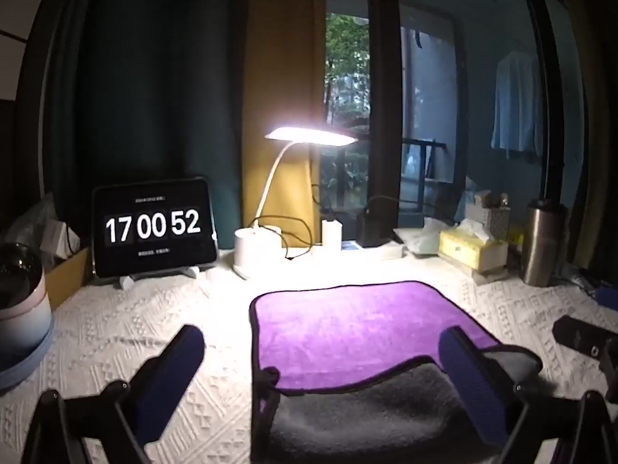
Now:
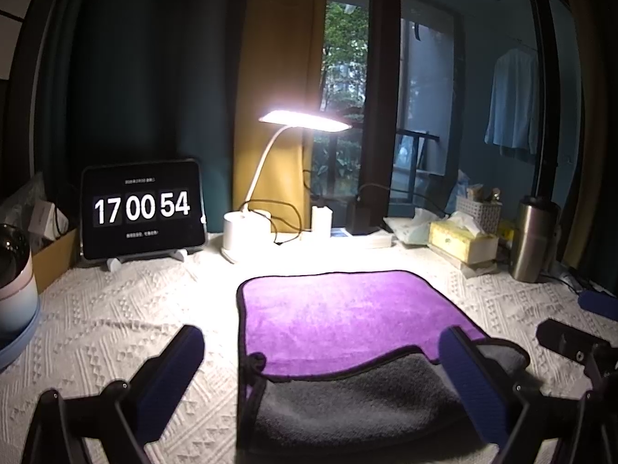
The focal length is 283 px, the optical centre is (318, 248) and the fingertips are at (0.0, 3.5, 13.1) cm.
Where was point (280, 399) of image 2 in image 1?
[294, 413]
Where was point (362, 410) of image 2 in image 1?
[375, 421]
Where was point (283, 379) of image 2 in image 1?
[297, 392]
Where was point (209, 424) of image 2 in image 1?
[224, 437]
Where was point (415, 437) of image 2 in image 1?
[428, 446]
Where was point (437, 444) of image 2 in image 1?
[451, 453]
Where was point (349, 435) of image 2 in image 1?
[362, 446]
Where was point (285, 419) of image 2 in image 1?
[298, 431]
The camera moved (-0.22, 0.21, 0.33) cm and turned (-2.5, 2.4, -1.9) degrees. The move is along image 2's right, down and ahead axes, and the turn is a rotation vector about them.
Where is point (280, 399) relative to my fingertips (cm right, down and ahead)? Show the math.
Same point in image 1: (294, 413)
Lens distortion: too large to triangulate
Depth: about 20.1 cm
Right of the camera: about -3.0 cm
Down from the camera: about 12.0 cm
From the fingertips = (right, down, depth) - fingertips = (-3.0, 12.0, 20.1) - (0.0, 3.5, 13.1) = (-3.0, 8.5, 7.0) cm
Is that point where the fingertips would close? no
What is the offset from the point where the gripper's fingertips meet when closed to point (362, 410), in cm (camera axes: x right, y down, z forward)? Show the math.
Same point in image 1: (375, 421)
Lens distortion: too large to triangulate
Depth: about 19.6 cm
Right of the camera: about 3.4 cm
Down from the camera: about 12.8 cm
From the fingertips = (right, down, depth) - fingertips = (3.4, 12.8, 19.6) - (0.0, 3.5, 13.1) = (3.4, 9.3, 6.5) cm
Is that point where the fingertips would close? no
